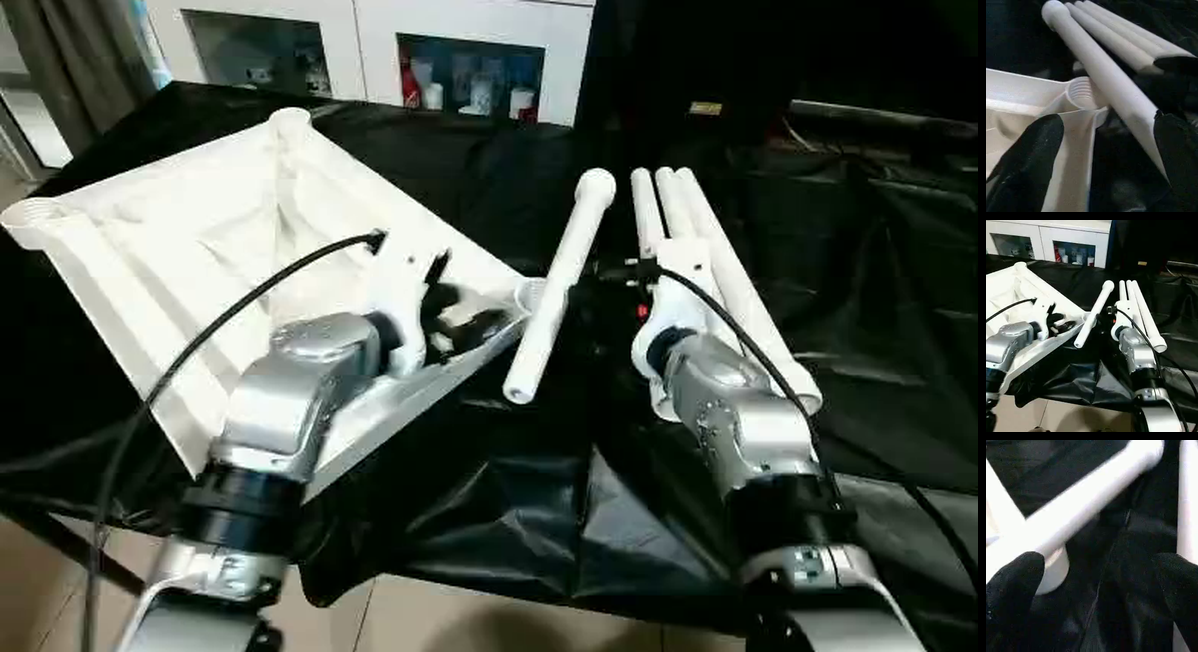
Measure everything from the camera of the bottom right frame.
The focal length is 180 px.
> How far is the spot at pixel (x=1038, y=607) from me, looking through this camera? Tell me briefly.
Estimated at 6.3 in.
> How far is the spot at pixel (x=1091, y=556) from me, looking through this camera? Tell me briefly.
Estimated at 7.7 in.
> How far is the spot at pixel (x=1143, y=556) from me, looking through this camera? Tell me briefly.
Estimated at 7.4 in.
